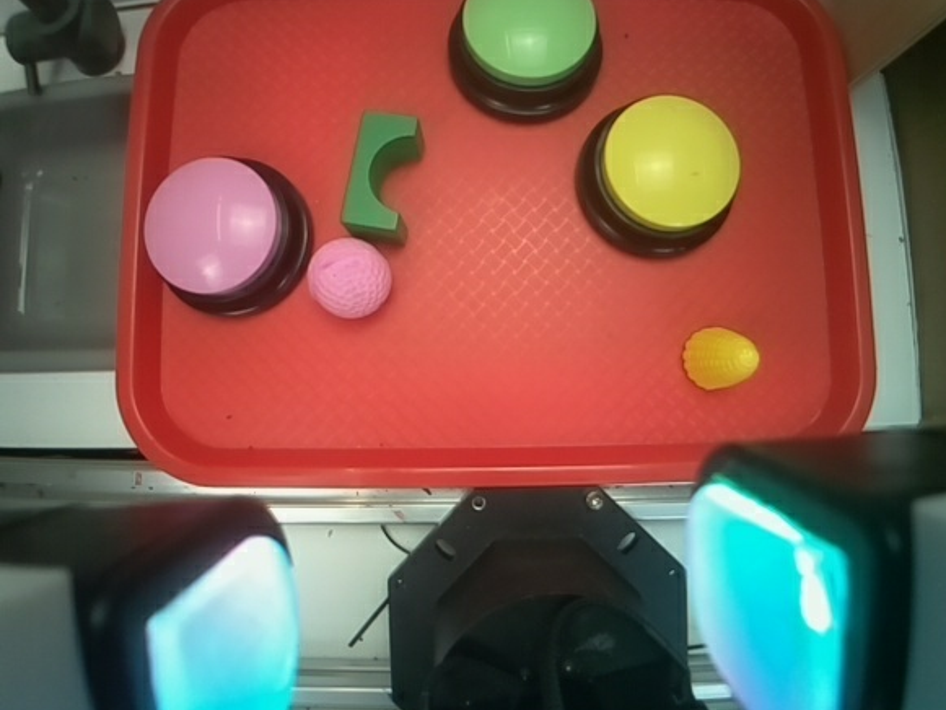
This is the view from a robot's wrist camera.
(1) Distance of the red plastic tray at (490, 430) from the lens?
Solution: Its depth is about 28.7 cm.
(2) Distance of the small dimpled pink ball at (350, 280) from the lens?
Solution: Its depth is about 25.8 cm.
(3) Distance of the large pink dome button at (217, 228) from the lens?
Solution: Its depth is about 26.1 cm.
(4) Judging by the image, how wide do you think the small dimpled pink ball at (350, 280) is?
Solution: 4.1 cm or so.
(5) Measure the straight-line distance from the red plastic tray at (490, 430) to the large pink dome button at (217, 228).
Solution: Around 17.2 cm, point to point.
